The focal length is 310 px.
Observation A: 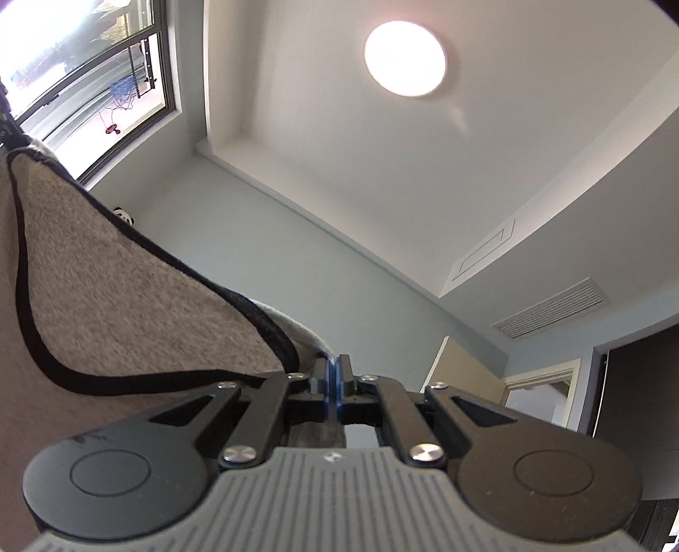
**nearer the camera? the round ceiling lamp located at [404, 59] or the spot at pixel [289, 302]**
the round ceiling lamp located at [404, 59]

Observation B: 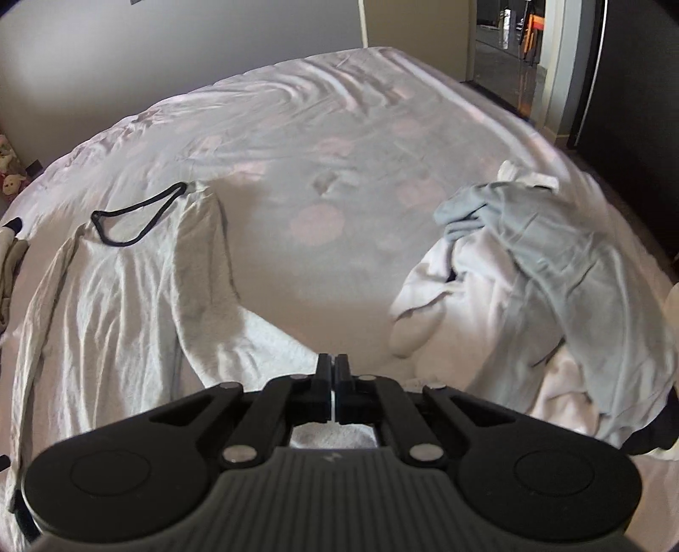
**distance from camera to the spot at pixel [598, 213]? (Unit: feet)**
about 1.2 feet

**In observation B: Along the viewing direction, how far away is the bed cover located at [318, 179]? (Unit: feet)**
about 1.5 feet

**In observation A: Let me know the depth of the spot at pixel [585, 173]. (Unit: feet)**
about 3.6 feet

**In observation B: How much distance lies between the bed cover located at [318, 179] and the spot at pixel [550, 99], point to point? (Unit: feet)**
about 5.0 feet

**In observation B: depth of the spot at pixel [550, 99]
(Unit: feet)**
about 3.6 feet

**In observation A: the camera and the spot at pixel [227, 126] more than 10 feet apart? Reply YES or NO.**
NO

